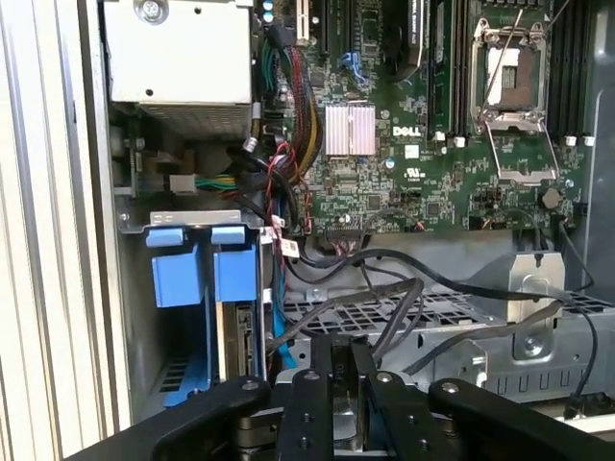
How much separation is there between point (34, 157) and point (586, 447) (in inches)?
14.91

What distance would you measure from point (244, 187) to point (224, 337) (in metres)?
0.111

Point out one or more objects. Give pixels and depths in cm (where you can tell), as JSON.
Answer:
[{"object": "disk", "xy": [239, 342], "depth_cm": 20.6}, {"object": "thin blue wire", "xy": [278, 331]}, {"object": "perforated cage", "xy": [384, 313]}]

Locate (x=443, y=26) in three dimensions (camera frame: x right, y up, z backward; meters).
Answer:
(0.115, 0.176, -0.317)

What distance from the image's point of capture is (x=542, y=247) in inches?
15.03

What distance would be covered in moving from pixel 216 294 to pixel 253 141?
15.6 cm

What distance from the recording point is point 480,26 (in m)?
0.339

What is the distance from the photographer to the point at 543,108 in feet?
1.178

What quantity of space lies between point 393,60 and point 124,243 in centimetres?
23.5

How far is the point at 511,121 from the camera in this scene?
1.144 ft

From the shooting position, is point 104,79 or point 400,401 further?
point 104,79

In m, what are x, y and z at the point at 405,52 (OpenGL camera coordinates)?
(0.071, 0.130, -0.269)

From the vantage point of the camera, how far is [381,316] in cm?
31.0

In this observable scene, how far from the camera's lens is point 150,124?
0.675 ft

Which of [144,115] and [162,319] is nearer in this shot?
[144,115]

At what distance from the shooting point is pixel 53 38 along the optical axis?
0.302 m

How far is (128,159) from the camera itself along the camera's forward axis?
0.633ft

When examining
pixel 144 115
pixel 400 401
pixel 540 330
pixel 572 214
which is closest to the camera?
pixel 400 401
